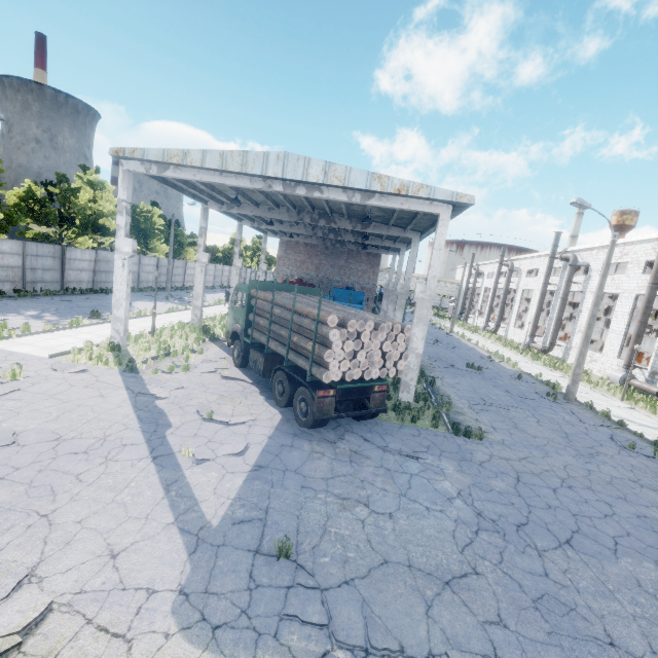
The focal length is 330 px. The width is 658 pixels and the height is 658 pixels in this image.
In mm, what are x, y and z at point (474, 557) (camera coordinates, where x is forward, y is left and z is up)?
(6000, -2653, -4172)

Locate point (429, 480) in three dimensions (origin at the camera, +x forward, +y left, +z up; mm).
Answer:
(8234, -2509, -3796)

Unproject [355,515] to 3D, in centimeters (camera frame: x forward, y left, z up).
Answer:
(660, -53, -374)

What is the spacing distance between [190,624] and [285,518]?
2.21m

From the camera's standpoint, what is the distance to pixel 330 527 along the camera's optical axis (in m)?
6.17

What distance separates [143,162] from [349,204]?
9198mm

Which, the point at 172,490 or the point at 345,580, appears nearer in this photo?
the point at 345,580

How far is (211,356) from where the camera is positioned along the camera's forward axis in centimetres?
1579

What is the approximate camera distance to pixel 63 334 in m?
15.5

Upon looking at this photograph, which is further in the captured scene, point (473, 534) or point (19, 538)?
point (473, 534)

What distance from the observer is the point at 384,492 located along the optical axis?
7461mm

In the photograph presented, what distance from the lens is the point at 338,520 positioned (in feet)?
21.0

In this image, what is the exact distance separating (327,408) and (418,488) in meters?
3.15

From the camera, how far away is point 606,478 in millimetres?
9789

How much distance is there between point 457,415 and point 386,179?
9496 mm

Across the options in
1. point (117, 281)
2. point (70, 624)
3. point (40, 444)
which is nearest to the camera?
point (70, 624)

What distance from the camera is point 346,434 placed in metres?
10.0

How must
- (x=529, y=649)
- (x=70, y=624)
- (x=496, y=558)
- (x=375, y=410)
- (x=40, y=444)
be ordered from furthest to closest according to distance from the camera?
(x=375, y=410), (x=40, y=444), (x=496, y=558), (x=529, y=649), (x=70, y=624)

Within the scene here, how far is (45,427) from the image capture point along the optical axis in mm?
7941

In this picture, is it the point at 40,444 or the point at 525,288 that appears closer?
the point at 40,444

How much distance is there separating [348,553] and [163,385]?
8602mm

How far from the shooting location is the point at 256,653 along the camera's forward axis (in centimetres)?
399

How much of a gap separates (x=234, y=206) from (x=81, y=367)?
1235 centimetres
